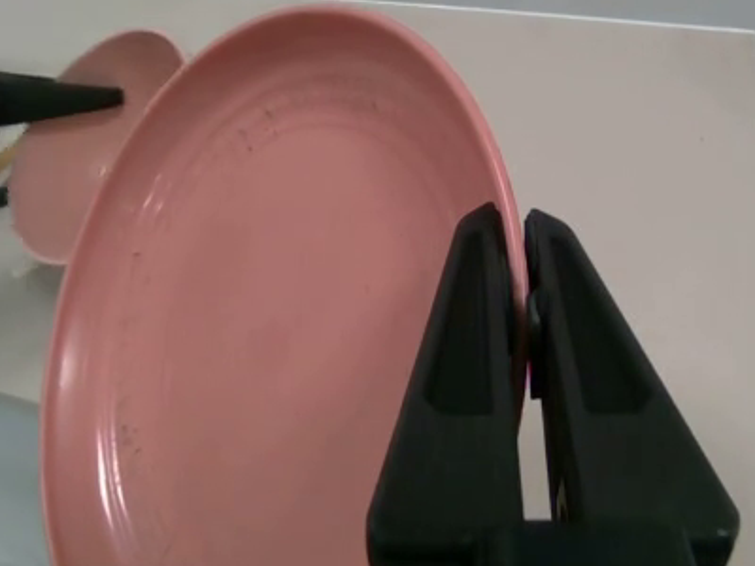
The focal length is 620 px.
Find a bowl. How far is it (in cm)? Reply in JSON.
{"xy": [80, 151], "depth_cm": 36.6}
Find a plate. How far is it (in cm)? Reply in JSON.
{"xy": [270, 323], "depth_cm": 16.6}
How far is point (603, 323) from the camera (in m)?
0.092
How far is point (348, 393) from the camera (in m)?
0.150
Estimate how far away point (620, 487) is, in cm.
6.9
